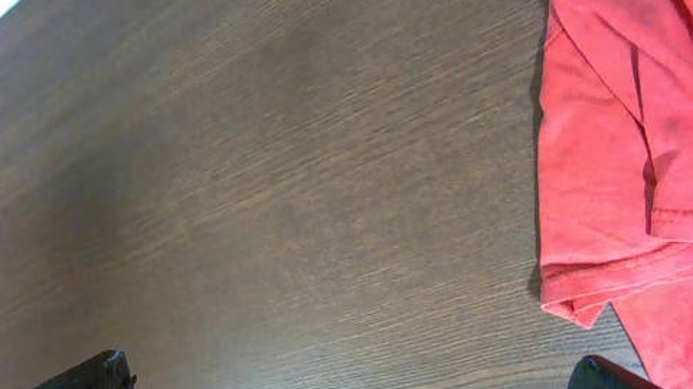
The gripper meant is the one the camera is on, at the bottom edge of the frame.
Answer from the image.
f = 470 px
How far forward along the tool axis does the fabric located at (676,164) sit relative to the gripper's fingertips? Around 5.7 inches.
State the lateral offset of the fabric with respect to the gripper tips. Right 6.3 inches.
